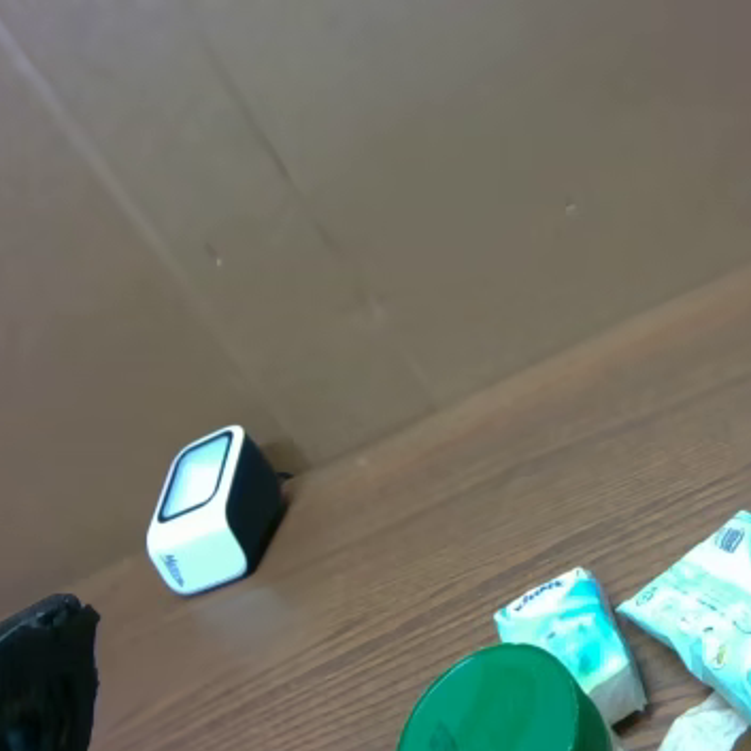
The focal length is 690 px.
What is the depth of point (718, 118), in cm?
53.4
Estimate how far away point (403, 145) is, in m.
0.559
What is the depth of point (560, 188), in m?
0.566
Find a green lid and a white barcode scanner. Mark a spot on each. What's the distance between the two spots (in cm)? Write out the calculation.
Green lid: pixel (503, 713), depth ≈ 21.7 cm
White barcode scanner: pixel (220, 507), depth ≈ 56.2 cm
Difference across the image ≈ 20.8 cm
Depth difference = 56.2 − 21.7 = 34.5 cm
Straight-line distance = √(difference across the image² + depth difference²) = √(20.8² + 34.5²) = 40.3 cm
